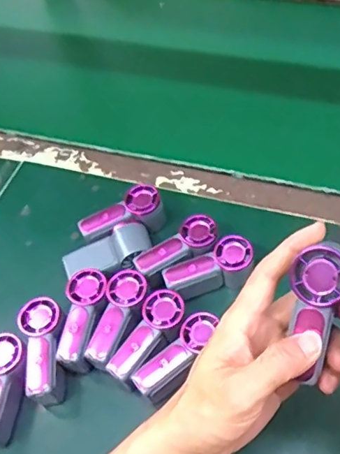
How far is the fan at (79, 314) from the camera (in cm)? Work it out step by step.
Edge pixels: (89, 268), (74, 372)
True size ~ 10.2 cm
Size in pixels = sqrt((89 - 74)**2 + (372 - 268)**2) = 105 px
Focal length ~ 510 px
Depth = focal length * true size / size in pixels = 510 * 10.2 / 105 = 49.5 cm
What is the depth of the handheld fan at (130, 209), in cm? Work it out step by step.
Edge pixels: (77, 224), (164, 211)
True size ~ 9.8 cm
Size in pixels = sqrt((164 - 77)**2 + (224 - 211)**2) = 88 px
Depth = focal length * true size / size in pixels = 510 * 9.8 / 88 = 56.8 cm
